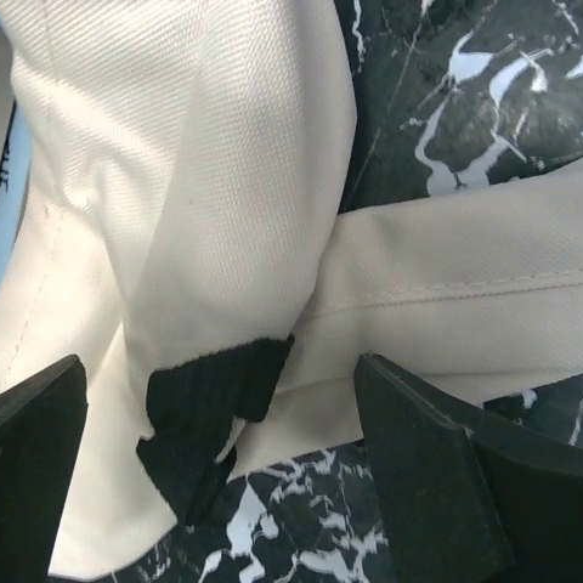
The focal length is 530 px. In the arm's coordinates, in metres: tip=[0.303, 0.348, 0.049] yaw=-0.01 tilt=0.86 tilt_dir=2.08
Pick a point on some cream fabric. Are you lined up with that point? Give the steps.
Cream fabric: pixel (516, 284)
Spot straight below the gripper: (201, 359)
Gap right in the picture ≈ 0.077 m
Gap up in the picture ≈ 0.025 m
Picture right, in the arm's axes = (cos(yaw), sin(yaw)) = (cos(-0.01), sin(-0.01)) = (1.000, -0.010)
Picture up, in the arm's axes = (-sin(yaw), cos(yaw)) = (0.010, 1.000)
Move = gap right × picture right + gap up × picture up = 0.077 × (1.000, -0.010) + 0.025 × (0.010, 1.000) = (0.077, 0.024) m
New position = tip + move = (0.303, 0.348) + (0.077, 0.024) = (0.380, 0.372) m
Length of the move = √(0.077² + 0.024²) = 0.081 m
Lined up (within 0.02 m)? 0.081 ≥ 0.02, so no
